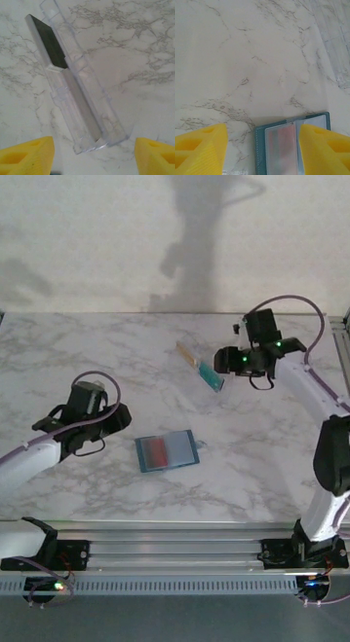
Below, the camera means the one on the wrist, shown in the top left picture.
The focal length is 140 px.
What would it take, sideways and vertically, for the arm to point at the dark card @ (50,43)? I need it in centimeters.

Approximately 6 centimetres left and 5 centimetres up.

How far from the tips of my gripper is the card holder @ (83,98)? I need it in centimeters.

The gap is 8 centimetres.

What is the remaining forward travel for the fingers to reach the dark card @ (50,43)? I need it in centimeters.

13 centimetres ahead.

